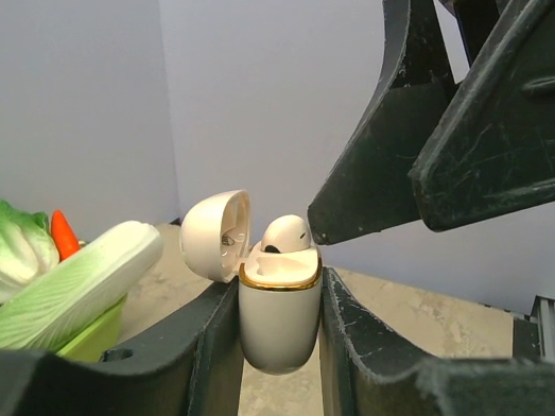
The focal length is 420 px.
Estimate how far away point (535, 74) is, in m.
0.09
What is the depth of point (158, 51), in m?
0.80
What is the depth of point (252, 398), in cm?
46.9
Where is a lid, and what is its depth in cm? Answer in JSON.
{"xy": [215, 227], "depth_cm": 10.2}
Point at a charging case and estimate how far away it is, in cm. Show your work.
Location: (279, 283)
Edge pixels: (213, 196), (312, 350)
Apparent span = √((312 − 213)² + (350 − 196)²) = 183 px
Real span ≈ 4.9 cm
Depth = focal length × real span ÷ apparent span = 420 × 4.9 ÷ 183 = 11.2 cm
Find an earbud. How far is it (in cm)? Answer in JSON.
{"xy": [285, 236], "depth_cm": 13.2}
